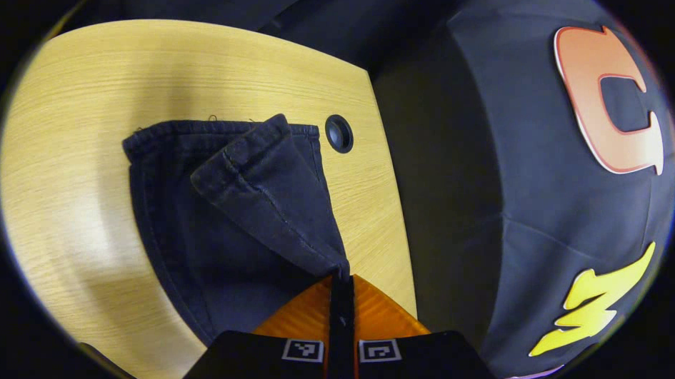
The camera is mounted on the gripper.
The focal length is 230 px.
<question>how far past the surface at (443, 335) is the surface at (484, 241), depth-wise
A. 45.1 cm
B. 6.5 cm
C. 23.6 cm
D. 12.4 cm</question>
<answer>C</answer>
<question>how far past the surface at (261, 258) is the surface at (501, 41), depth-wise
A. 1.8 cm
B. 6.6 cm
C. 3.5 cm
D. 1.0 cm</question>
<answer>C</answer>
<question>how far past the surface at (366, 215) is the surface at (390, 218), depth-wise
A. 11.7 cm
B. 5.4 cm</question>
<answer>B</answer>
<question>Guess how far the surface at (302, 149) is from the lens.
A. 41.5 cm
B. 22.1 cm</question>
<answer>B</answer>
